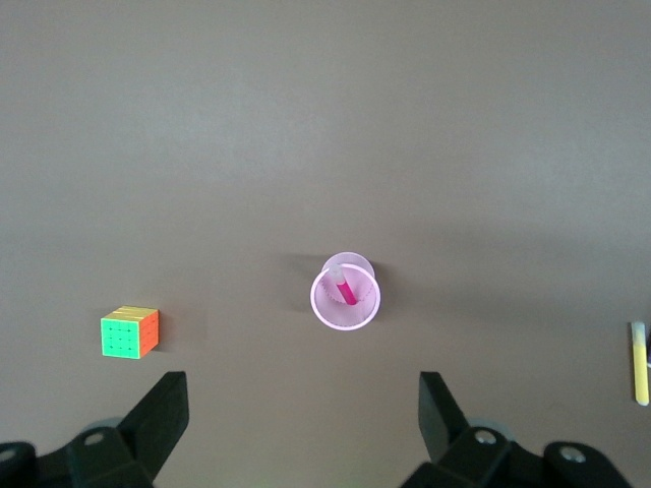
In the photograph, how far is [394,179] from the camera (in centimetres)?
57.5

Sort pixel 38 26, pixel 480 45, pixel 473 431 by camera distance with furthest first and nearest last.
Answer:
pixel 38 26 → pixel 480 45 → pixel 473 431

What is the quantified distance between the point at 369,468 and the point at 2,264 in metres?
0.699

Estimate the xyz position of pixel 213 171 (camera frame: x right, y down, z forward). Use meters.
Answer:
(-0.174, -0.116, 0.594)

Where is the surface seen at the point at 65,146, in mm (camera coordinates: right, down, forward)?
(-406, -157, 604)

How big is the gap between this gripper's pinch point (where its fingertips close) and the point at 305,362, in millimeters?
488

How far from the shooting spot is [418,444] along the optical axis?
646mm

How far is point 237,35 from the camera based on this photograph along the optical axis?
0.556m

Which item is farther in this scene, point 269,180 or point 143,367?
point 143,367

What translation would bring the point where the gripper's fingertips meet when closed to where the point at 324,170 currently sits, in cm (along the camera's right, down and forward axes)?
(0.5, -17.7, 41.6)

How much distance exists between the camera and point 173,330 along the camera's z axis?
64.5cm

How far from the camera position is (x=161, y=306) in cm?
63.9

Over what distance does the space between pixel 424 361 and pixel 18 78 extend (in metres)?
0.756

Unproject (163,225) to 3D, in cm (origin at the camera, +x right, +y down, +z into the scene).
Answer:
(-25.8, -3.6, 61.4)

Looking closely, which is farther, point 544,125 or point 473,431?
point 544,125

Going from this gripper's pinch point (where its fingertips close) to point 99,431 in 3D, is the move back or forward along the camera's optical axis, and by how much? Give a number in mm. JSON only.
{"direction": "back", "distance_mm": 59}

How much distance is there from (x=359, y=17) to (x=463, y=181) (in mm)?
270

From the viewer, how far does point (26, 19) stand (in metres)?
0.574

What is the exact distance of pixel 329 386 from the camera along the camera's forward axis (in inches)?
25.21

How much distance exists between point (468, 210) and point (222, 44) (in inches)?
16.86

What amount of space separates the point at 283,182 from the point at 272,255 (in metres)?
0.113

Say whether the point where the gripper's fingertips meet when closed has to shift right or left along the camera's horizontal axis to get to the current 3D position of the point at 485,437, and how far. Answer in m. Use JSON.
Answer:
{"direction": "right", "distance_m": 0.052}

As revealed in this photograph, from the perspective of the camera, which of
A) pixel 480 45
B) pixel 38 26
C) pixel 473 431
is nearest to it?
pixel 473 431

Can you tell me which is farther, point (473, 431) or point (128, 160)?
point (128, 160)

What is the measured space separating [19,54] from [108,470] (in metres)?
0.728

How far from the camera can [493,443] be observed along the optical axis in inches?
3.98

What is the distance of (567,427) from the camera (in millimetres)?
621
